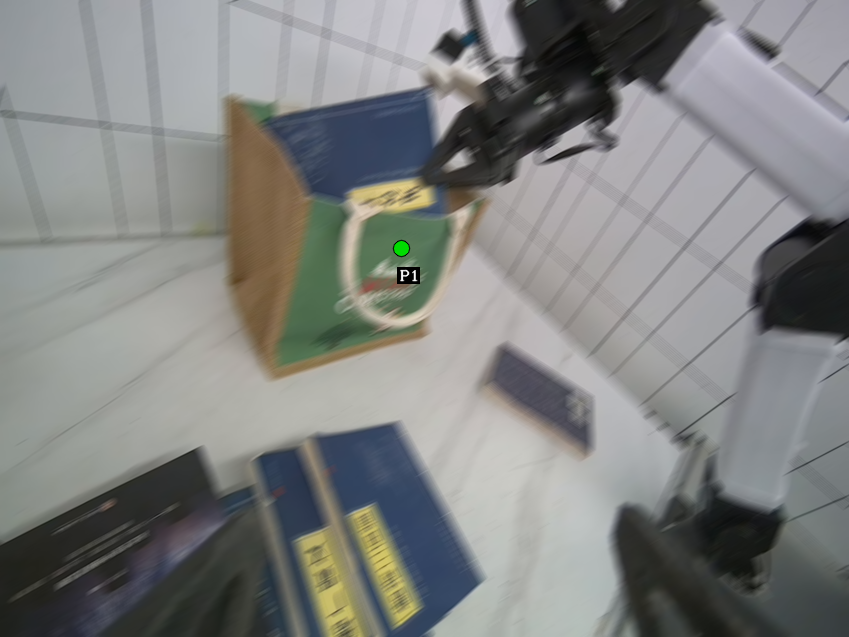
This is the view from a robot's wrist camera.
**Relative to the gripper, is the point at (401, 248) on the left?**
Yes.

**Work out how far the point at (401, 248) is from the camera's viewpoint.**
Estimated at 39.7 cm.

